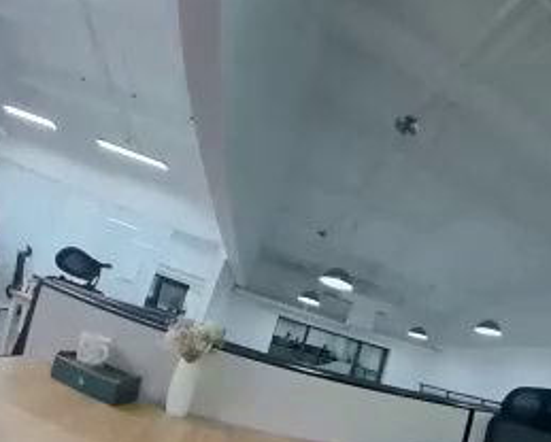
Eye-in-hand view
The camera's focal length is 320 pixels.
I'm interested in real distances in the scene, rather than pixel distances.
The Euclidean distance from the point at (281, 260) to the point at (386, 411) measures 5.51 meters.
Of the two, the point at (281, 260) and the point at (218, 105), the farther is the point at (281, 260).
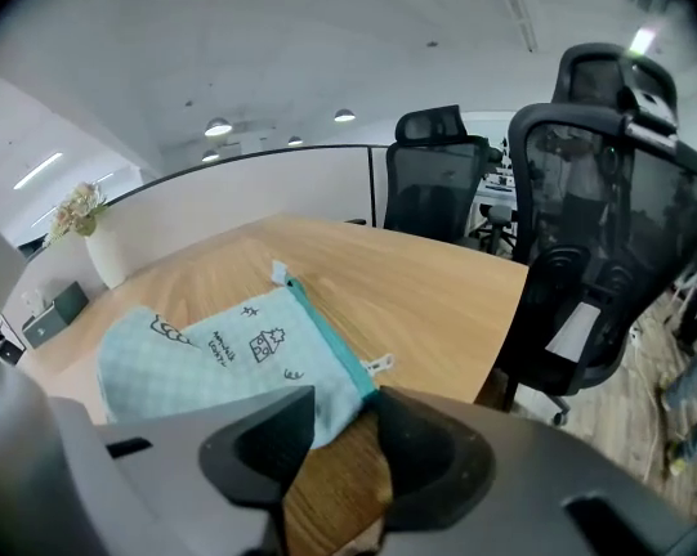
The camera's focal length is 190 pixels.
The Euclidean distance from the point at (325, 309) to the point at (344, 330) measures 0.04 meters.
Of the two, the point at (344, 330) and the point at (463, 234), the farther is the point at (463, 234).
